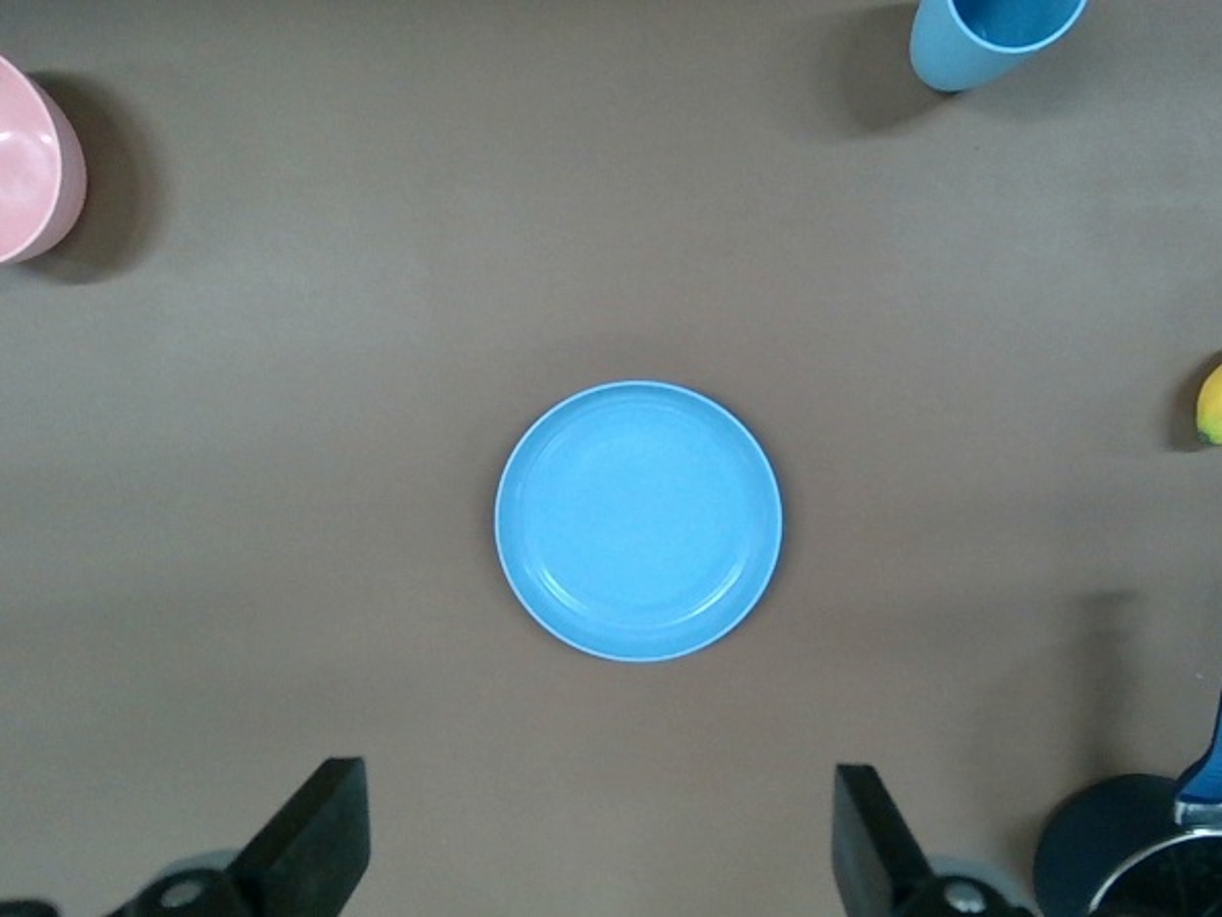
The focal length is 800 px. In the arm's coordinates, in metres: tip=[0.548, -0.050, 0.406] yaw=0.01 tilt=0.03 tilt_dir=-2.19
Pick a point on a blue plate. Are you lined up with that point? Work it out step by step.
Blue plate: pixel (639, 502)
Going straight down, the gripper lands at: (650, 498)
Gap right in the picture ≈ -0.008 m
Gap up in the picture ≈ -0.003 m
Picture right, in the arm's axes = (cos(yaw), sin(yaw)) = (cos(0.01), sin(0.01)) = (1.000, 0.010)
Picture up, in the arm's axes = (-sin(yaw), cos(yaw)) = (-0.010, 1.000)
Move = gap right · picture right + gap up · picture up = -0.008 · (1.000, 0.010) + (-0.003) · (-0.010, 1.000) = (-0.008, -0.003) m
Goal = tip + move = (0.548, -0.050) + (-0.008, -0.003) = (0.540, -0.053) m
Distance to move = √((-0.008)² + (-0.003)²) = 0.009 m
Lined up (within 0.02 m)? 0.009 < 0.02, so yes
